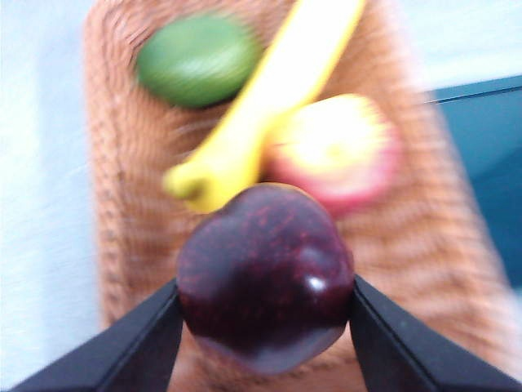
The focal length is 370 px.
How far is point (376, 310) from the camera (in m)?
0.10
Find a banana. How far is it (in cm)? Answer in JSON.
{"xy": [261, 115], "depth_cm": 22.3}
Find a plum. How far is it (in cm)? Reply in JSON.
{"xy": [266, 278], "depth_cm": 8.8}
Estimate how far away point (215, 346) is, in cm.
9.4
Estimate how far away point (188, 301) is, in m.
0.10
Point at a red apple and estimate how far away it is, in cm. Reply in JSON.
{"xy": [335, 151], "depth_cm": 20.0}
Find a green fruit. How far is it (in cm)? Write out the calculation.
Pixel: (196, 58)
Opposite edges: (167, 102), (227, 15)
Span in the image = sqrt((227 - 167)^2 + (102 - 15)^2) = 106 px
Physical span: about 6.9 cm
Distance = focal length * physical span / span in the image = 370 * 6.9 / 106 = 24.1 cm
